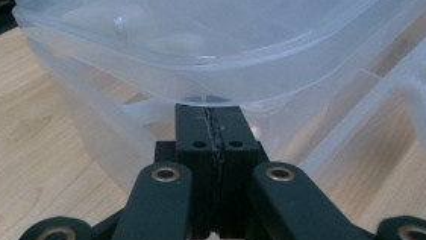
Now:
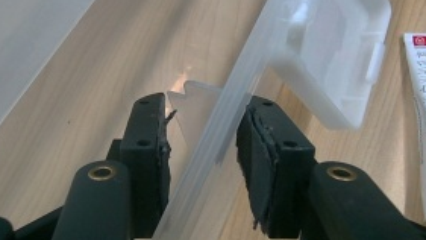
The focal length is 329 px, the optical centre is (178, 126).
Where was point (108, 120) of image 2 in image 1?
hidden
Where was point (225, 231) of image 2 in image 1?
hidden
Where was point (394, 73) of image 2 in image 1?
out of view
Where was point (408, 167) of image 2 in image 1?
out of view
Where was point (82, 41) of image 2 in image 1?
hidden
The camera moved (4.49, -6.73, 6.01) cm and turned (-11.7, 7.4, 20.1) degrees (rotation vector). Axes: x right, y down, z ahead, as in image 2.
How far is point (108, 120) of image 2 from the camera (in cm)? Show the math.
In image 1: hidden, so can't triangulate
Depth by eye ~ 20.9 cm
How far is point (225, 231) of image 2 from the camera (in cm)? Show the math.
In image 1: hidden, so can't triangulate
Depth by eye ~ 16.6 cm
